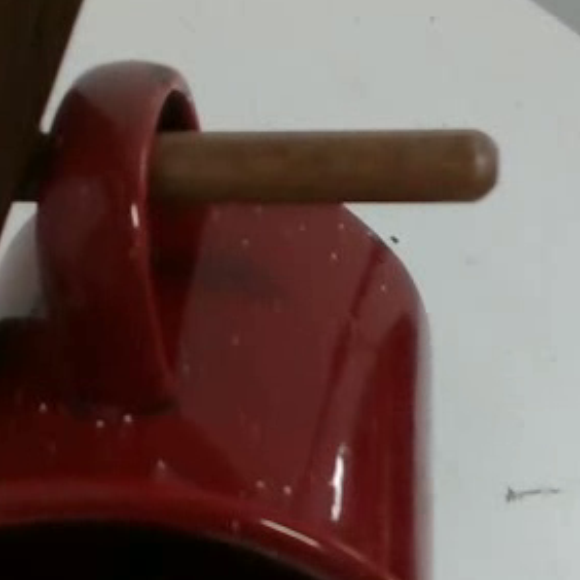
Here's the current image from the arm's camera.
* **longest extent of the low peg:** 0.04 metres
